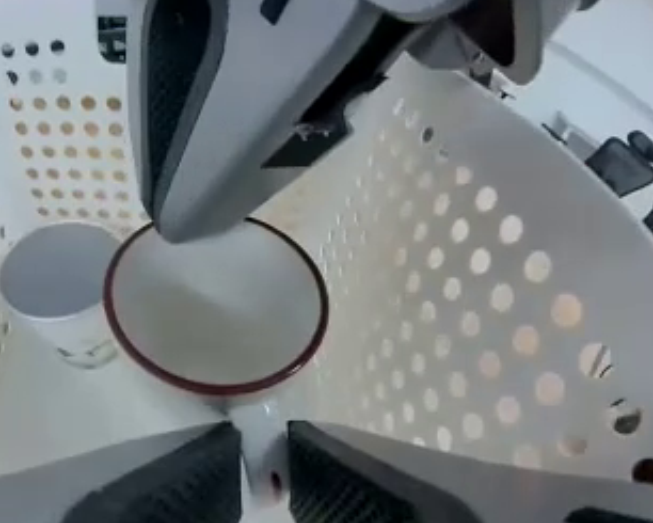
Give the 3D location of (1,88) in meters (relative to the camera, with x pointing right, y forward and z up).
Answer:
(-0.162, 0.101, 0.094)

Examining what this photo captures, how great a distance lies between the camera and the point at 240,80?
50 mm

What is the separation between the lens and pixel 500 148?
0.343 feet

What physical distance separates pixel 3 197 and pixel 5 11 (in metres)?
0.113

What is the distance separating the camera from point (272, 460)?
10.0 cm

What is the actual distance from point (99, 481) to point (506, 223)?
0.134 meters

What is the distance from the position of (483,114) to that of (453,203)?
1.37 inches

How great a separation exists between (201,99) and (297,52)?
0.023m

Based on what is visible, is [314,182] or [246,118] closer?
[246,118]

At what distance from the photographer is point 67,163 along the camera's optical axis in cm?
14.5

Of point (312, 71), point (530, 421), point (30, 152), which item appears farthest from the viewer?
point (30, 152)

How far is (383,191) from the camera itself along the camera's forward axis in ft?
0.515

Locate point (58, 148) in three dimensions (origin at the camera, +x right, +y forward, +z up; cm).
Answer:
(-14.8, 13.7, 6.7)

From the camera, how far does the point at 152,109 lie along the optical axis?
0.082 m

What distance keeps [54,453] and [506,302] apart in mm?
229

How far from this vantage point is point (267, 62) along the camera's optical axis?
47 millimetres

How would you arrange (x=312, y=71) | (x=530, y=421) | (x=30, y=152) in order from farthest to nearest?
(x=30, y=152), (x=530, y=421), (x=312, y=71)

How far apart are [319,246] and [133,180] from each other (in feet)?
0.405

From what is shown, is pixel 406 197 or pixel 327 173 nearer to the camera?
pixel 406 197

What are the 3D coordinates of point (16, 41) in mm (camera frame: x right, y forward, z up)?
(-144, 92, 112)

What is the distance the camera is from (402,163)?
5.73 inches

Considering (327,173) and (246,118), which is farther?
(327,173)

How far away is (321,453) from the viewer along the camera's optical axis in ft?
0.285
